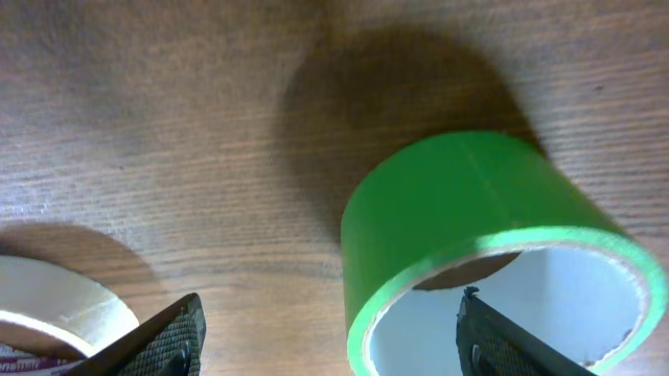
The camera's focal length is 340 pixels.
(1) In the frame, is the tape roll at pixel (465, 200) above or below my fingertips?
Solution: above
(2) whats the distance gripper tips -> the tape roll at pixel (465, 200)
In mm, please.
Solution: 47
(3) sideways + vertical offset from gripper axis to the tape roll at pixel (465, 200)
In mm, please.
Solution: right 34 / up 32
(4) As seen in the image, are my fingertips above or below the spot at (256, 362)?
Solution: above
